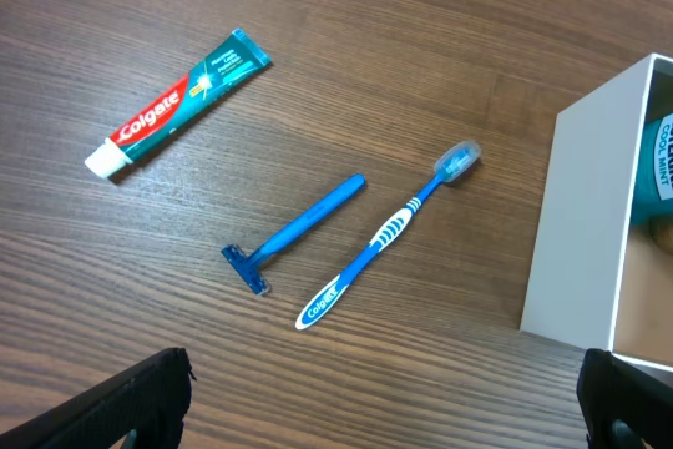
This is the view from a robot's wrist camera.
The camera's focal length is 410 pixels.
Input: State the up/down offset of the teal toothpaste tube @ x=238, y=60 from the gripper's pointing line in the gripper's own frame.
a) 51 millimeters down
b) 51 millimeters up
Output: b) 51 millimeters up
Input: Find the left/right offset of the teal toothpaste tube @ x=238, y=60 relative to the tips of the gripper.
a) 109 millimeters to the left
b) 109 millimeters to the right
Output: a) 109 millimeters to the left
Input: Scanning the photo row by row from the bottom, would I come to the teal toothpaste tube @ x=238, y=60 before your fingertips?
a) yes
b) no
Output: b) no
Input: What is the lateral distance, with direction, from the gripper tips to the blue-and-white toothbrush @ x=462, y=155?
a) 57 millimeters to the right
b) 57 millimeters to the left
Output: a) 57 millimeters to the right
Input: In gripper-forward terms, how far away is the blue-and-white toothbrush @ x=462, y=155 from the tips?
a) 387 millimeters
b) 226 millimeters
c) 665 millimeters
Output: b) 226 millimeters
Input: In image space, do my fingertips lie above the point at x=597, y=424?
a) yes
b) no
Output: a) yes
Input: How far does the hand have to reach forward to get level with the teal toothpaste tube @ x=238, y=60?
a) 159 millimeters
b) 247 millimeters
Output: b) 247 millimeters
